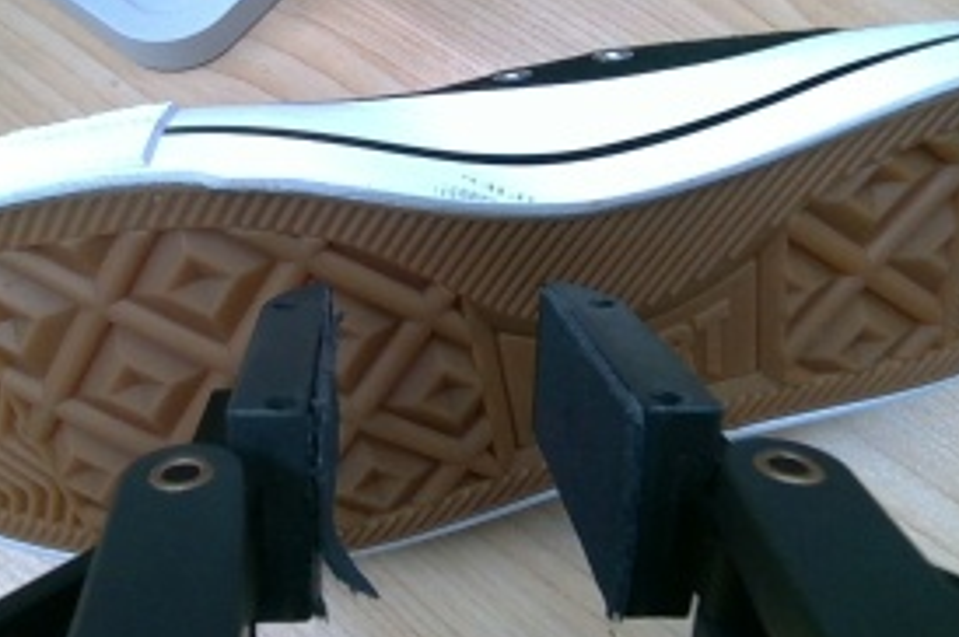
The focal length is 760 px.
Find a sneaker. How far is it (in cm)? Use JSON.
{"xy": [831, 194], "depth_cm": 12.5}
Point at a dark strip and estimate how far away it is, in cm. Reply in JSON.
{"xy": [474, 159], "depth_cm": 12.3}
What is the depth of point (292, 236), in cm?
11.7
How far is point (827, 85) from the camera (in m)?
0.124
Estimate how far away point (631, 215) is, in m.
0.122
